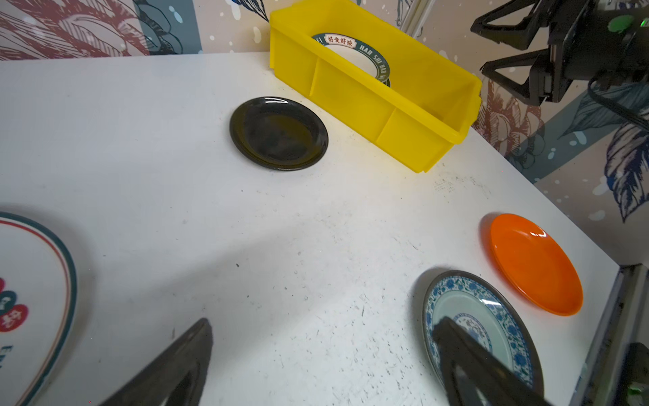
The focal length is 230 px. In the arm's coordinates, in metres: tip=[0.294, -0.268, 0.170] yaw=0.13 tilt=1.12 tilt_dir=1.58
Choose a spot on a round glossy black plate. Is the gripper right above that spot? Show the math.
Round glossy black plate: pixel (278, 133)
Spot straight below the gripper: (277, 359)
Gap right in the picture ≈ -0.032 m
Gap up in the picture ≈ 0.282 m
Picture right, in the arm's axes = (cos(yaw), sin(yaw)) = (cos(0.13), sin(0.13)) = (0.992, 0.130)
Picture up, in the arm's axes = (-sin(yaw), cos(yaw)) = (-0.130, 0.992)
Move = gap right × picture right + gap up × picture up = -0.032 × (0.992, 0.130) + 0.282 × (-0.130, 0.992) = (-0.068, 0.276) m
Goal = tip + move = (0.294, -0.268) + (-0.068, 0.276) = (0.226, 0.008) m
Length of the move = √((-0.068)² + 0.276²) = 0.284 m
Lined up (within 0.02 m)? 0.284 ≥ 0.02, so no
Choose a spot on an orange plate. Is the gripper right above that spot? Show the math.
Orange plate: pixel (537, 268)
Spot straight below the gripper: (277, 359)
Gap right in the picture ≈ 0.397 m
Gap up in the picture ≈ 0.115 m
Picture right, in the arm's axes = (cos(yaw), sin(yaw)) = (cos(0.13), sin(0.13)) = (0.992, 0.130)
Picture up, in the arm's axes = (-sin(yaw), cos(yaw)) = (-0.130, 0.992)
Move = gap right × picture right + gap up × picture up = 0.397 × (0.992, 0.130) + 0.115 × (-0.130, 0.992) = (0.379, 0.166) m
Goal = tip + move = (0.294, -0.268) + (0.379, 0.166) = (0.673, -0.102) m
Length of the move = √(0.379² + 0.166²) = 0.414 m
Lined up (within 0.02 m)? 0.414 ≥ 0.02, so no
